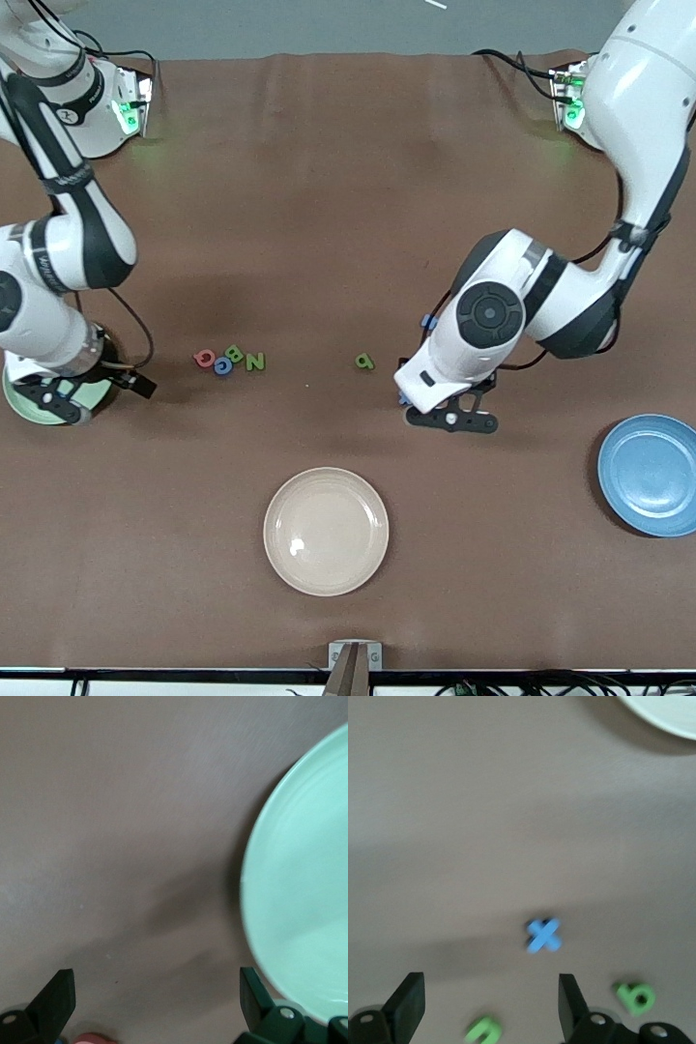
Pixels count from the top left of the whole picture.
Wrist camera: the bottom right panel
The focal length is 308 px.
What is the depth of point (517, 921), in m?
0.24
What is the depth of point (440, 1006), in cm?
25.0
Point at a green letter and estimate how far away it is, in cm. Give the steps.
Position in the image: (484, 1031)
Edge pixels: (472, 1024), (496, 1042)
Apparent size = sqrt((496 - 472)^2 + (1042 - 1024)^2) = 30 px
True size: about 2.5 cm
Distance = focal length * true size / apparent size = 308 * 2.5 / 30 = 25.7 cm
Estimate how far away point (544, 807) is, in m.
0.22
